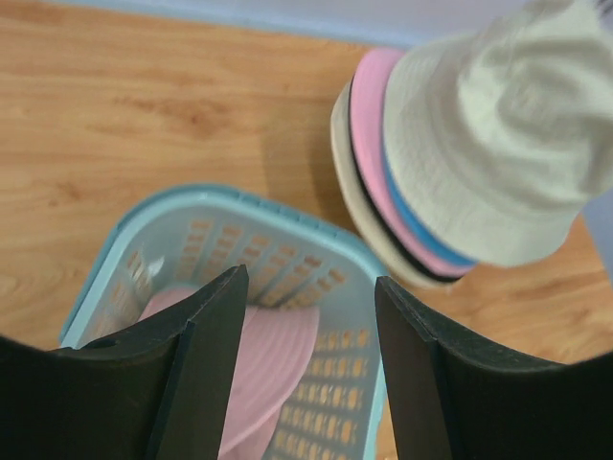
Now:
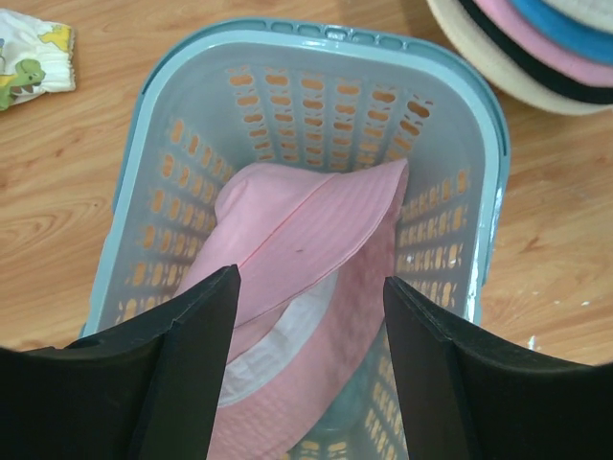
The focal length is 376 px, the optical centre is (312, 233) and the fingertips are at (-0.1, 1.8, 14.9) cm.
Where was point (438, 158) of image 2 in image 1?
[342, 312]
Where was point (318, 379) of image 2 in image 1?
out of view
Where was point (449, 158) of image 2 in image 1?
[353, 316]
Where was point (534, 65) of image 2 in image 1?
[411, 257]
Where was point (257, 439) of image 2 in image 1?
out of view
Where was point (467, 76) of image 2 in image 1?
[377, 265]
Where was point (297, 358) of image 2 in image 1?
out of view
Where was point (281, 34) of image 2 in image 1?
[250, 207]
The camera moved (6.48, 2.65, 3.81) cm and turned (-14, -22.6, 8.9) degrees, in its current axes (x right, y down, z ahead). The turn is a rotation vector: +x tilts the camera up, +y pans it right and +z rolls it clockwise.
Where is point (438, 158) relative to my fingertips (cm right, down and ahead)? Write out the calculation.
Match in image 1: (342, 312)
Lens distortion: small
With the camera's turn undone = (342, 312) rotated by (14, 22.6, -8.9) degrees = (509, 203)
Shift in x = 509 − 438 = 71 px
Pixels from centre = 509 − 312 = 197 px
Depth = (focal length × move right − pixels from centre × move ahead) / shift = (376 × 6.48 − 197 × 3.81) / 71 = (2436.48 − 750.57) / 71 = 1685.91 / 71 = 23.7 cm
Right of the camera = (x − centre x) × depth / focal length = (438 − 312) × 23.7 / 376 = 7.9 cm
Down from the camera = (y − centre y) × depth / focal length = (158 − 233) × 23.7 / 376 = -4.7 cm
Offset = (right, down, depth) − fingertips = (7.9, -4.7, 23.7) − (-0.1, 1.8, 14.9) = (8.0, -6.5, 8.8) cm
Between the fingers? no
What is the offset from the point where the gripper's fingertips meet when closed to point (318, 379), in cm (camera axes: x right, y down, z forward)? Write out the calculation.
Match in image 1: out of view, so can't triangulate
Depth by eye ≈ 31.4 cm
Right of the camera = (x − centre x) × depth / focal length = (318 − 312) × 31.4 / 376 = 0.5 cm
Down from the camera = (y − centre y) × depth / focal length = (379 − 233) × 31.4 / 376 = 12.2 cm
Offset = (right, down, depth) − fingertips = (0.5, 12.2, 31.4) − (-0.1, 1.8, 14.9) = (0.6, 10.4, 16.5) cm
Between the fingers? no
